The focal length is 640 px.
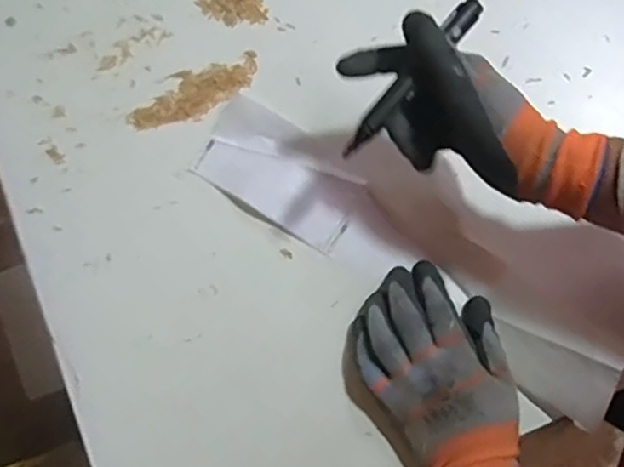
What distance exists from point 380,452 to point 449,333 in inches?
4.38

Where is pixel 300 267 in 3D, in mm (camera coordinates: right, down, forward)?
(-7, 26, 525)

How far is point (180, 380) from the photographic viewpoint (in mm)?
526

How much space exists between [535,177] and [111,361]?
0.352m

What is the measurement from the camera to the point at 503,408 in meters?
0.454

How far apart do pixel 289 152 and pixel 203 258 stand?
10.9cm

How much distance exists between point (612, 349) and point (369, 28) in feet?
1.058

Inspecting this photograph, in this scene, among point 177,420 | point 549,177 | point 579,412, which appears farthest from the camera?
point 177,420

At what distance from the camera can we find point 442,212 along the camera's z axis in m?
0.497

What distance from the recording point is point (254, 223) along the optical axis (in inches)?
20.87

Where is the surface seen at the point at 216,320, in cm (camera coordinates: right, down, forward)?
(-7.2, 6.7, 52.8)

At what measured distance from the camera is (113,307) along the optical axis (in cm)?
53.8

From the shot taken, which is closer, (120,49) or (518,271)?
(518,271)

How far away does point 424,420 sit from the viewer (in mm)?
464

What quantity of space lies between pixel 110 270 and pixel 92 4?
9.09 inches

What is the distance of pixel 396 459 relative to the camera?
50.0 cm

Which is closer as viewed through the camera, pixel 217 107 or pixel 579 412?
pixel 579 412

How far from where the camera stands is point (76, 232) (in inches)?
21.63

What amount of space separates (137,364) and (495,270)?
285mm

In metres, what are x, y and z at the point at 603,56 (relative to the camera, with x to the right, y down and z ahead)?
(0.247, -0.150, 0.509)

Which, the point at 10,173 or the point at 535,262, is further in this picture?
the point at 10,173

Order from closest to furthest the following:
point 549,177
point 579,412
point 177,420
point 549,177, point 579,412, point 177,420

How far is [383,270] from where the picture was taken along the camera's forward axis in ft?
1.685
